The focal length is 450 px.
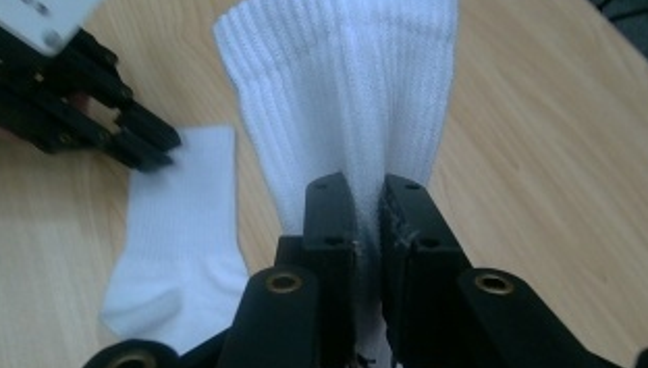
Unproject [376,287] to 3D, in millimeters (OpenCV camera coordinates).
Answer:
(11, 22, 95)

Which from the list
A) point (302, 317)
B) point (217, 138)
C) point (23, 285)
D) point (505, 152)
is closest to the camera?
point (302, 317)

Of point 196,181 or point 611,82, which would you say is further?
point 611,82

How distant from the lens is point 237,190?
311 millimetres

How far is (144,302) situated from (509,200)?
259 millimetres

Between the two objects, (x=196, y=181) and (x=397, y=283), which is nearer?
(x=397, y=283)

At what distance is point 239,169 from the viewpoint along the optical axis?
1.047 feet

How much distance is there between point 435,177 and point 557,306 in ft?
0.387

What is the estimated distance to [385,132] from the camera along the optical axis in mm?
107

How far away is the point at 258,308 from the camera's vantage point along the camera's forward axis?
0.212ft

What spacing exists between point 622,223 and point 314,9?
32.5cm

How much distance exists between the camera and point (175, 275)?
27.6 centimetres

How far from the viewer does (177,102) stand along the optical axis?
0.338 metres

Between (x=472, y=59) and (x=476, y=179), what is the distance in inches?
4.67

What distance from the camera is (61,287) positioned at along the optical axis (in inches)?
10.57

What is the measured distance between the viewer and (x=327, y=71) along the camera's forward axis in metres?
0.105

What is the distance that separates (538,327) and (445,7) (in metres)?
0.094

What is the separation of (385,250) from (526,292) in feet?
0.098

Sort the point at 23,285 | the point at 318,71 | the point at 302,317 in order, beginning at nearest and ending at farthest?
the point at 302,317
the point at 318,71
the point at 23,285

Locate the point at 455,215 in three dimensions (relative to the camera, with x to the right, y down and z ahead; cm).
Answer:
(9.3, 2.2, 32.1)

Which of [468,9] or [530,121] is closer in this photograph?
[530,121]

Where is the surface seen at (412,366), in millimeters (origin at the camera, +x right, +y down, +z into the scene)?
(16, 33, 80)

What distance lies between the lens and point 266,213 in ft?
1.007
